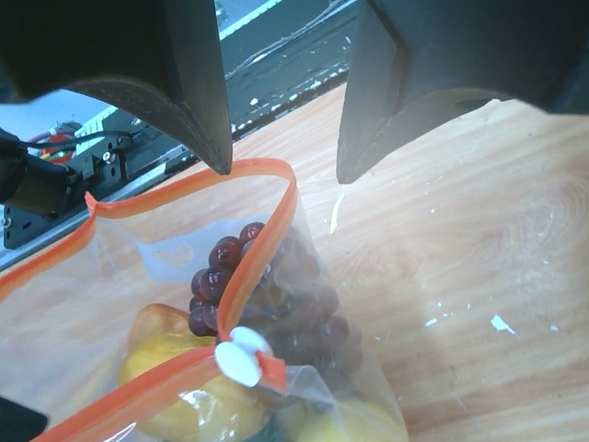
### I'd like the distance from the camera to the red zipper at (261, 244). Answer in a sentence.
From where the picture was taken, the red zipper at (261, 244) is about 16.0 centimeters away.

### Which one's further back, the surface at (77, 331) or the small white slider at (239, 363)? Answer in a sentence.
Between the small white slider at (239, 363) and the surface at (77, 331), the one that lies farther from the camera is the surface at (77, 331).

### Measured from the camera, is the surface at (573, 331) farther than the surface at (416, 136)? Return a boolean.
True

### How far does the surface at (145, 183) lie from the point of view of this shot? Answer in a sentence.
The camera depth at the surface at (145, 183) is 40.3 centimeters.

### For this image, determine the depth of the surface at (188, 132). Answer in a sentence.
From where the picture was taken, the surface at (188, 132) is about 9.6 centimeters away.

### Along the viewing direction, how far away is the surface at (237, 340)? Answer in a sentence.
The photo places the surface at (237, 340) at a depth of 11.4 centimeters.

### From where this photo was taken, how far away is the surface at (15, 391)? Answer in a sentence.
The camera sees the surface at (15, 391) at a depth of 39.8 centimeters.

